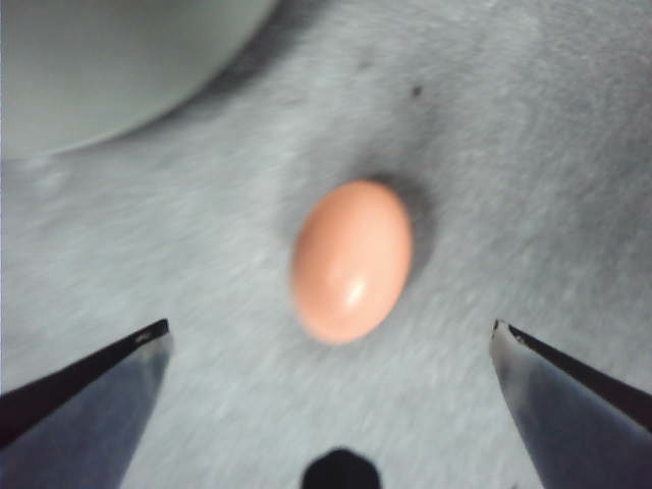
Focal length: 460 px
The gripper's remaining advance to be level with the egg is 32 millimetres.
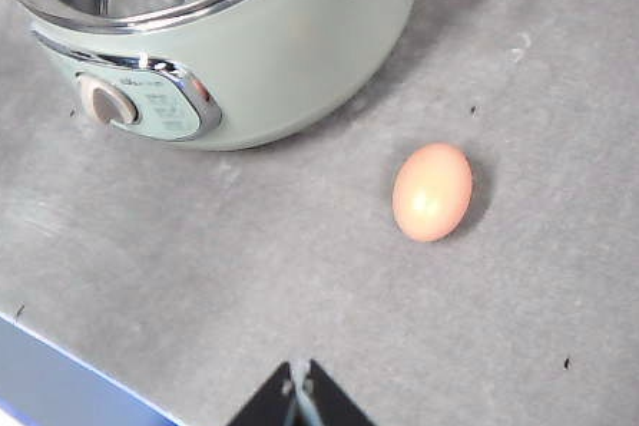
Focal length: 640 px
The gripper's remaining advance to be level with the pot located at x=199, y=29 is 225 millimetres.
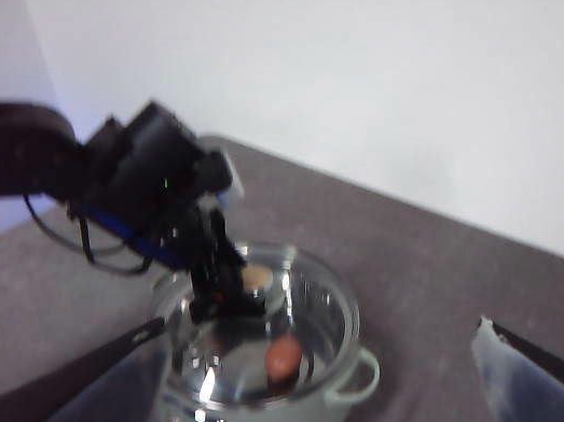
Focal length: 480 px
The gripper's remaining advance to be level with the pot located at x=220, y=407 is 255 millimetres.
